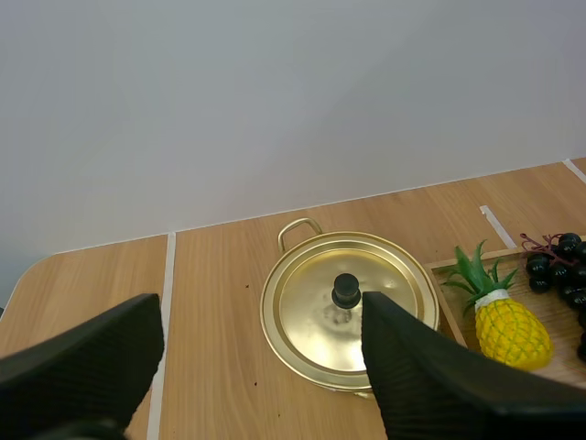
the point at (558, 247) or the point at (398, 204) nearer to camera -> point at (558, 247)
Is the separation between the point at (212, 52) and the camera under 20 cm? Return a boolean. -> false
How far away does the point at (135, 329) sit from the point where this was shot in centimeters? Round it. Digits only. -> 10
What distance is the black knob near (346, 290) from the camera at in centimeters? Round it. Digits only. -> 32
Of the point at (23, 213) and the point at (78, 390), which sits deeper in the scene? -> point at (23, 213)
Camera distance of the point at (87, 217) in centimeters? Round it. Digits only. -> 48
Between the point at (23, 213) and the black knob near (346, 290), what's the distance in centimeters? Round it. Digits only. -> 43
